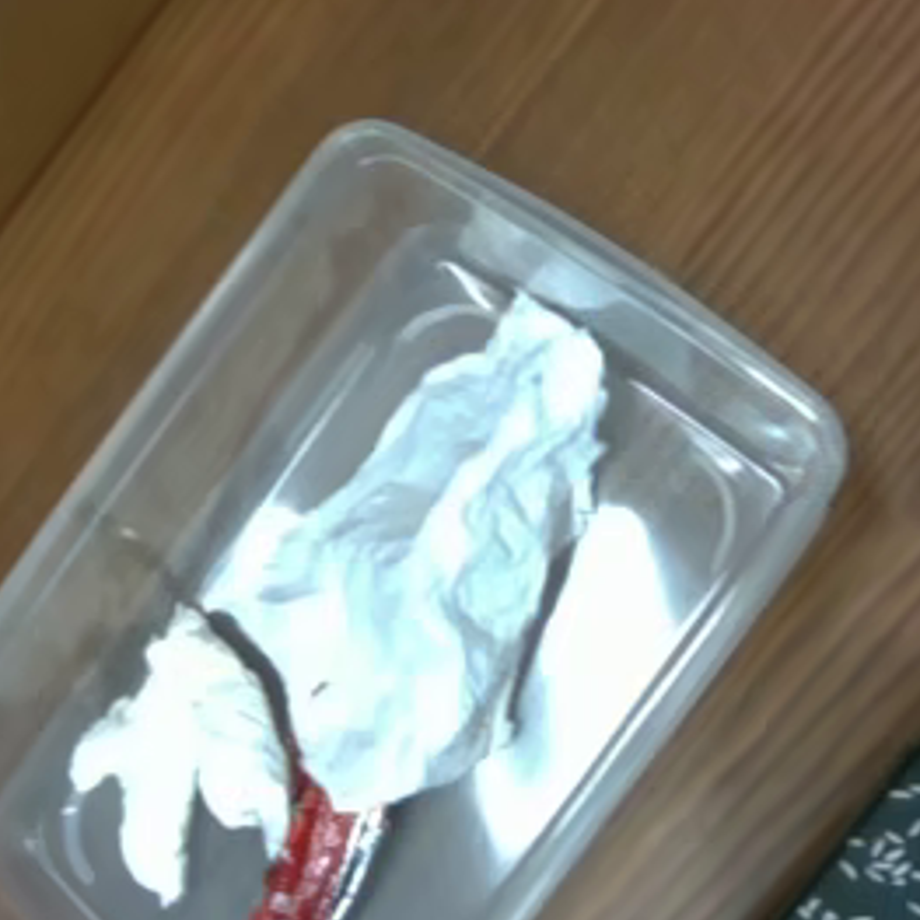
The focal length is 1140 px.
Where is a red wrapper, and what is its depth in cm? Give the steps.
Location: (316, 872)
Opposite edges: (269, 871), (352, 899)
Size in pixels = √((352 − 269)² + (899 − 871)²) = 88 px
Real size ≈ 3.0 cm
Distance from the camera = focal length × real size / size in pixels = 1140 × 3.0 / 88 = 38.9 cm
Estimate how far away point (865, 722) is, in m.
0.377
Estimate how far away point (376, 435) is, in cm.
44.2
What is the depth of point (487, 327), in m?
0.437
